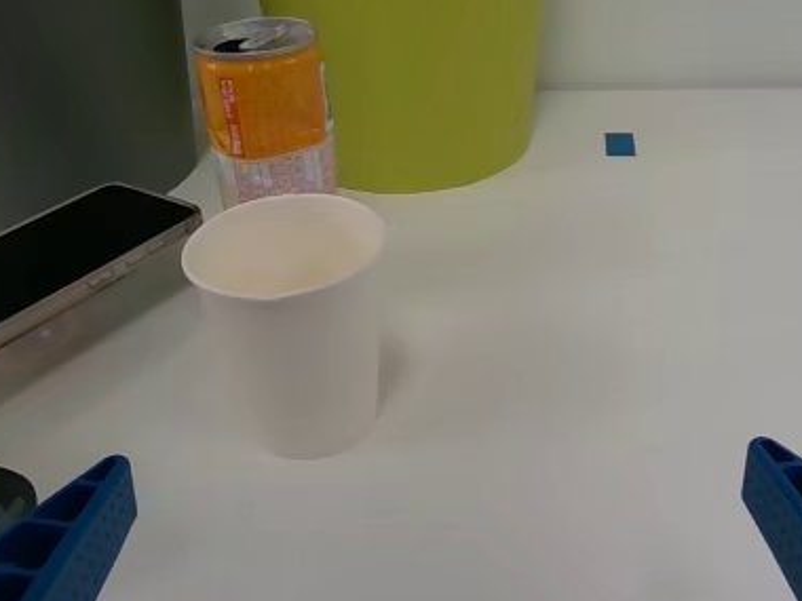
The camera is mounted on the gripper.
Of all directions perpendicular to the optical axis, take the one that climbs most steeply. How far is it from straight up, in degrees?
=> 34
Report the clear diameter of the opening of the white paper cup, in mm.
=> 67
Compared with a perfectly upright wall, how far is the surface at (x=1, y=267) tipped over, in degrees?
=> 87
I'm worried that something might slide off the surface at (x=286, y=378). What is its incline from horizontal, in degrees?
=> 81
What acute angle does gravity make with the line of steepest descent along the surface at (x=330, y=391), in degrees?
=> 7
